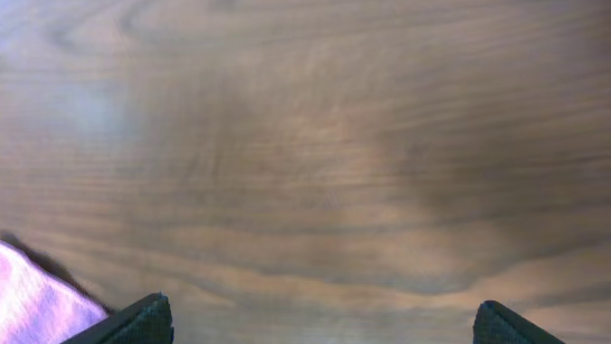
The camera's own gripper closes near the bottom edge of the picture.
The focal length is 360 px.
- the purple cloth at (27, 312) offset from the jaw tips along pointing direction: 14.2 centimetres
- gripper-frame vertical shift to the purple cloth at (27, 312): down by 12.7 centimetres
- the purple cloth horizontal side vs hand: left
